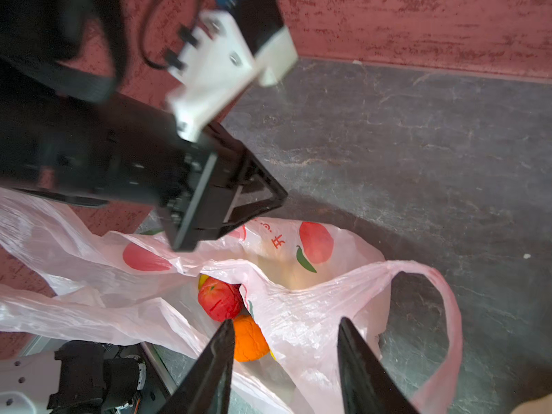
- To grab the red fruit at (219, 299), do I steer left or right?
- left
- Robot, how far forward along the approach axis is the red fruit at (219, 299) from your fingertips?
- 0.186m
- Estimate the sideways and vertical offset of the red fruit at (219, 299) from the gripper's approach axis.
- 0.089m to the left; 0.190m down
